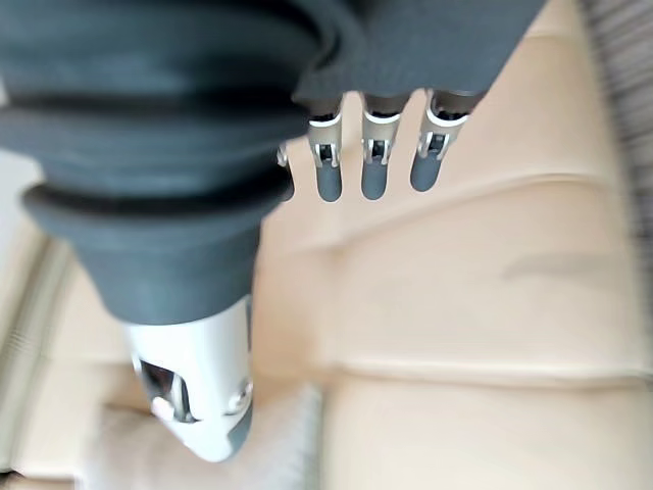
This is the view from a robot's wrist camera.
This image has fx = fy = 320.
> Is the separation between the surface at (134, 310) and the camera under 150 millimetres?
Yes
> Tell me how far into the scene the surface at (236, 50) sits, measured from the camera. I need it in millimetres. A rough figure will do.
46 millimetres
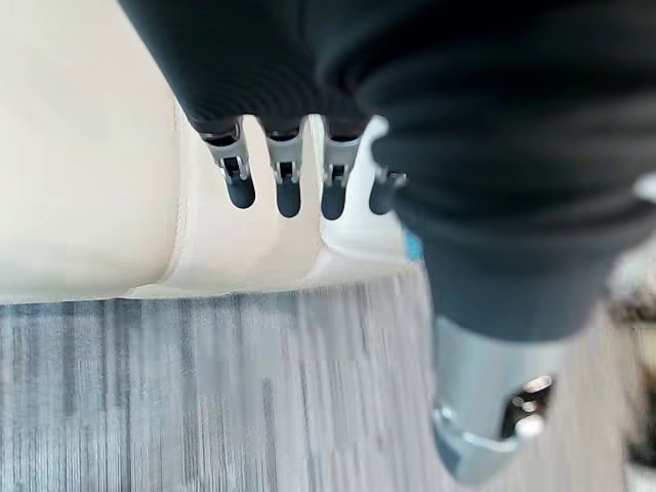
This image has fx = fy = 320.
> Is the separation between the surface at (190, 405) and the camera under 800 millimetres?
Yes
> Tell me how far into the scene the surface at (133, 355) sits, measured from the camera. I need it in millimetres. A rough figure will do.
548 millimetres
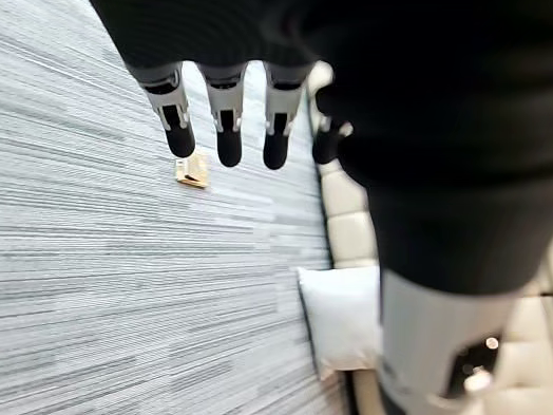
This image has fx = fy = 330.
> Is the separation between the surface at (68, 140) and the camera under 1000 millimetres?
Yes
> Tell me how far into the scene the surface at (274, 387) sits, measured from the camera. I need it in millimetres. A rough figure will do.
988 millimetres
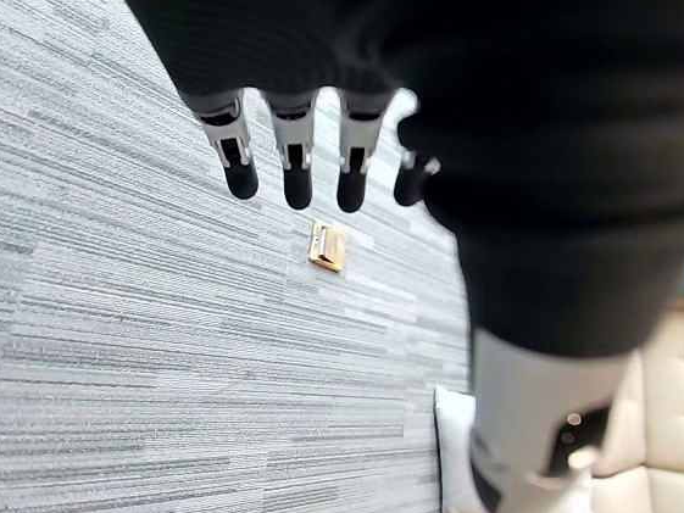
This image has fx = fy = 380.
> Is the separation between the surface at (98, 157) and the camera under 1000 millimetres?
Yes
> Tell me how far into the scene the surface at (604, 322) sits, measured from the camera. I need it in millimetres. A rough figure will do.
63 millimetres
